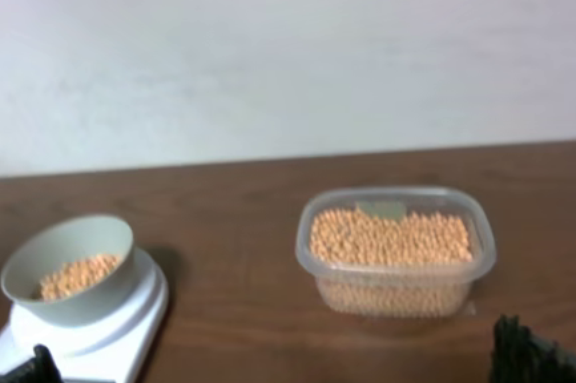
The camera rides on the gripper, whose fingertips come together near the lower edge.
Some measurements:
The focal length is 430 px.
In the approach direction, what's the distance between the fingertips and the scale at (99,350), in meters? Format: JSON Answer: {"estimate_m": 0.225}
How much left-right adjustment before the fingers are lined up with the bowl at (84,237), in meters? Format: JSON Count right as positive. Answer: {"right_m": -0.186}
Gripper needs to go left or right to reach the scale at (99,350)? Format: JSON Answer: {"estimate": "left"}
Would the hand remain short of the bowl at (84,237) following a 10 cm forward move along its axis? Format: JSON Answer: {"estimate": true}
